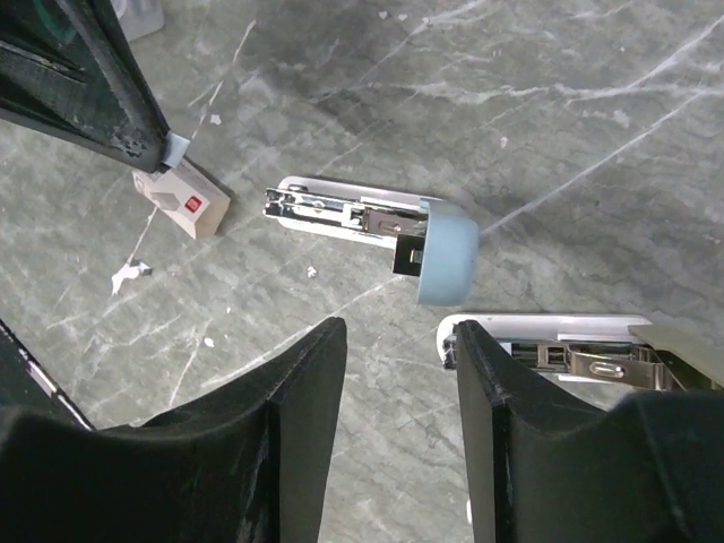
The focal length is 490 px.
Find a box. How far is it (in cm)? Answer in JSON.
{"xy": [179, 189], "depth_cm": 29.1}
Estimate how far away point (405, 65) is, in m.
0.255
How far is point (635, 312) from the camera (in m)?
0.232
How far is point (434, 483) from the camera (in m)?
0.279
